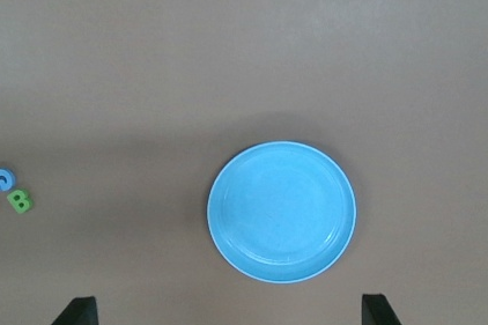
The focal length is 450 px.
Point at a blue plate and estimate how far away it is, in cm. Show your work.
Position in the image: (281, 202)
Endpoints: (230, 263), (332, 160)
Size in pixels = √((332 − 230)² + (263 − 160)²) = 145 px
Real size ≈ 19.8 cm
Depth = focal length × real size / size in pixels = 450 × 19.8 / 145 = 61.4 cm
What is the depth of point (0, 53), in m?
0.591
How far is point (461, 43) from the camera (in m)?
0.578
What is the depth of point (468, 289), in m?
0.636
